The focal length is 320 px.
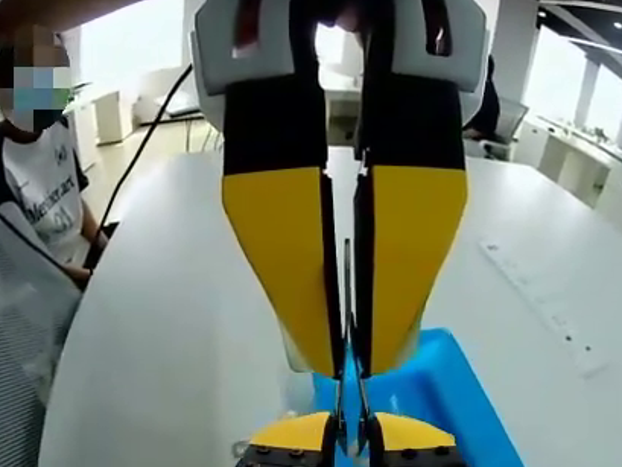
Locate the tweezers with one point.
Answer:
(347, 308)

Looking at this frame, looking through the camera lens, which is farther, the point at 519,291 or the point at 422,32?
the point at 519,291

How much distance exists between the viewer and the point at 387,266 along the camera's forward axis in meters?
0.065

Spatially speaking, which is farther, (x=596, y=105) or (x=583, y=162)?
(x=596, y=105)

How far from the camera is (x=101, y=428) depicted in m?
0.196

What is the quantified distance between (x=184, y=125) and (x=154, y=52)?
1.202 metres

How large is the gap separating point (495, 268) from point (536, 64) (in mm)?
4619

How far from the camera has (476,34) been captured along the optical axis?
6.3cm

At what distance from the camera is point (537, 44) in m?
3.047

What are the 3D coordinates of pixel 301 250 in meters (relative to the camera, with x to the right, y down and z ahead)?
(-0.002, 0.003, 0.065)

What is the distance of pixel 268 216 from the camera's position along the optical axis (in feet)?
0.213

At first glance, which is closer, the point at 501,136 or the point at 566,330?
the point at 566,330

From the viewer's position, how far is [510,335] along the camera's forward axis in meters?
0.302

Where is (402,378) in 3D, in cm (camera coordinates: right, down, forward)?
(7.9, 12.8, 25.7)

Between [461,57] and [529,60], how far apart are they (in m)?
4.747

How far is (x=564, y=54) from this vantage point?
308.4cm

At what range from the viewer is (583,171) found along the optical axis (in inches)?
85.37

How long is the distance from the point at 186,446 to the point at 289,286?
0.223 metres
